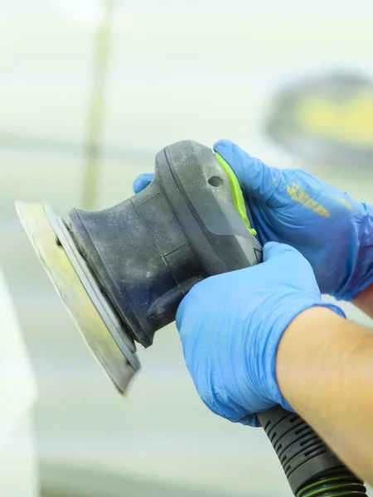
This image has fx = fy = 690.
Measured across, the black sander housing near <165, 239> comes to 8.1 cm.
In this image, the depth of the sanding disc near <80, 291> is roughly 46.2 cm.
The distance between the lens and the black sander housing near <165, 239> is 49.4 cm.
